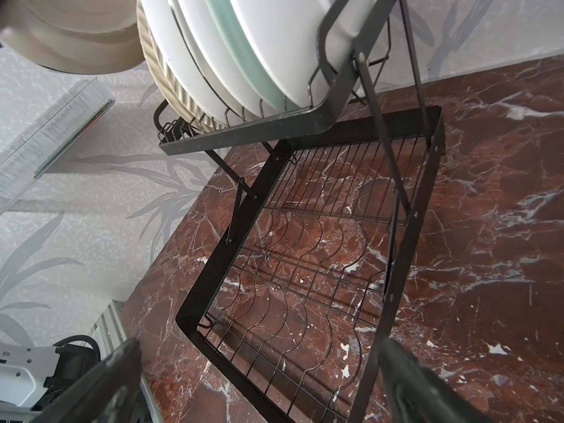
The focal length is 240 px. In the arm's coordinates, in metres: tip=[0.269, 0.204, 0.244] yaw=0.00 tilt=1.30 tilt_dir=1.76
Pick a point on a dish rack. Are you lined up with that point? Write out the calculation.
Dish rack: at (288, 312)
Spot straight below the gripper: (397, 419)
Offset right in the picture ≈ -0.109 m
Offset up in the picture ≈ 0.124 m
Picture right, in the arm's axes = (cos(yaw), sin(yaw)) = (cos(0.00), sin(0.00)) = (1.000, 0.000)
Picture up, in the arm's axes = (-sin(yaw), cos(yaw)) = (0.000, 1.000)
Move = offset right * picture right + offset up * picture up = -0.109 * (1.000, 0.000) + 0.124 * (0.000, 1.000) = (-0.109, 0.124) m
Target = tip + move = (0.269, 0.204) + (-0.109, 0.124) = (0.160, 0.328) m
Length of the move = sqrt((-0.109)^2 + 0.124^2) = 0.165 m
Lined up (within 0.02 m)? 0.165 >= 0.02, so no
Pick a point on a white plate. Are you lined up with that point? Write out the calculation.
White plate: at (278, 24)
Spot straight below the gripper: (397, 419)
Offset right in the picture ≈ 0.053 m (as if seen from straight overhead; perspective puts the point's pixel left of the landing spot)
Offset up in the picture ≈ 0.134 m
Picture right, in the arm's axes = (cos(yaw), sin(yaw)) = (cos(0.00), sin(0.00)) = (1.000, 0.000)
Picture up, in the arm's axes = (-sin(yaw), cos(yaw)) = (0.000, 1.000)
Move = offset right * picture right + offset up * picture up = 0.053 * (1.000, 0.000) + 0.134 * (0.000, 1.000) = (0.053, 0.134) m
Target = tip + move = (0.269, 0.204) + (0.053, 0.134) = (0.322, 0.338) m
Length of the move = sqrt(0.053^2 + 0.134^2) = 0.144 m
Lined up (within 0.02 m)? 0.144 >= 0.02, so no
